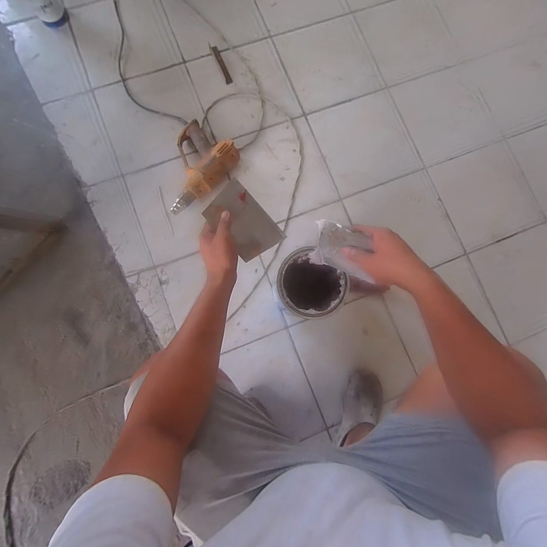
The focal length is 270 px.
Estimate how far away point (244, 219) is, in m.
0.493
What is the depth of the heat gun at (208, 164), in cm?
80.8
